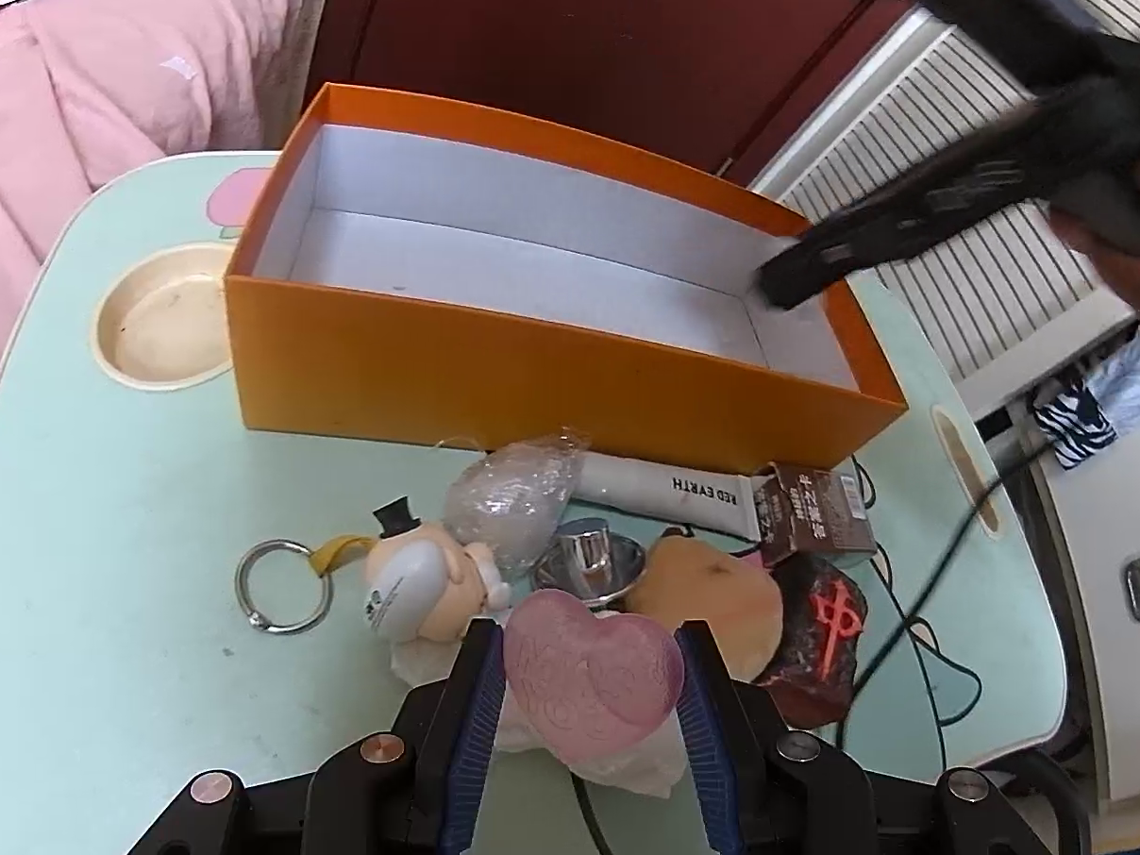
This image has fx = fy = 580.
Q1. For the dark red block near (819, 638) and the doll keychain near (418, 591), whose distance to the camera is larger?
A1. dark red block

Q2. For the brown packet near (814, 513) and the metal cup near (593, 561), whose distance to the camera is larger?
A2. brown packet

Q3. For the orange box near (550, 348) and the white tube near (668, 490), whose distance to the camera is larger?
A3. white tube

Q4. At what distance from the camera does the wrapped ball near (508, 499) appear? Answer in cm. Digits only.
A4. 16.2

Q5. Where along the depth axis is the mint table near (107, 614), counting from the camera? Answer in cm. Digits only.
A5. 12.6

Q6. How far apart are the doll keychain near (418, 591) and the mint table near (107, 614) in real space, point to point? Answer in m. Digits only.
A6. 0.101

